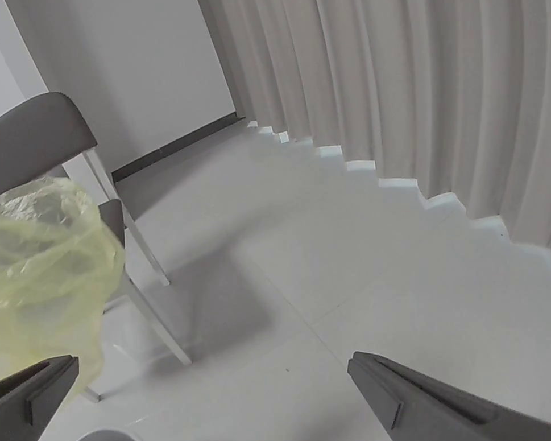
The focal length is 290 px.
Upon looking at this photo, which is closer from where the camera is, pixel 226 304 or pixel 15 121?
pixel 15 121

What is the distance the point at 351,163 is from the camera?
57.03 inches

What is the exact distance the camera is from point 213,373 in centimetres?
77.6

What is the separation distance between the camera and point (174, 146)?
2198mm

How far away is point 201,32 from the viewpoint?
1870 mm

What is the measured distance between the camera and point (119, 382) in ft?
2.541

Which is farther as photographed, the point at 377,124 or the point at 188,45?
the point at 188,45

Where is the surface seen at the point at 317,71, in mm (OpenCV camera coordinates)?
(222, -701, 1334)

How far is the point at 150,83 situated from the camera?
73.69 inches

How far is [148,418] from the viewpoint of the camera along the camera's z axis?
2.227ft

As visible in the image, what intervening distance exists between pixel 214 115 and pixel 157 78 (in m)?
0.543

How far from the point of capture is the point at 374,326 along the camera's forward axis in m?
0.803

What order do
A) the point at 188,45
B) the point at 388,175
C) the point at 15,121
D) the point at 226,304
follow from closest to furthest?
the point at 15,121, the point at 226,304, the point at 388,175, the point at 188,45

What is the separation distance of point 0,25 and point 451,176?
193.7 cm

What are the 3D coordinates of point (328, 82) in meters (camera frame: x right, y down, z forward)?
(0.271, -0.650, 1.341)

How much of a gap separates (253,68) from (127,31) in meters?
0.932

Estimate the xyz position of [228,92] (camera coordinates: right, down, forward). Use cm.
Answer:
(-34.4, -102.0, 220.6)

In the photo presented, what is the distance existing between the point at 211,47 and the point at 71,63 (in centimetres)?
102.5

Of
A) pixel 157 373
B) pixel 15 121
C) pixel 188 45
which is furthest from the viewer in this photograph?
pixel 188 45

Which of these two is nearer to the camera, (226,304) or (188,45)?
(226,304)

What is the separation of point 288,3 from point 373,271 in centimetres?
118.2

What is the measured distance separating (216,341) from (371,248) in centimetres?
60.1

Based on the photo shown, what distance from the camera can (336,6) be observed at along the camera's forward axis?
1.002 m
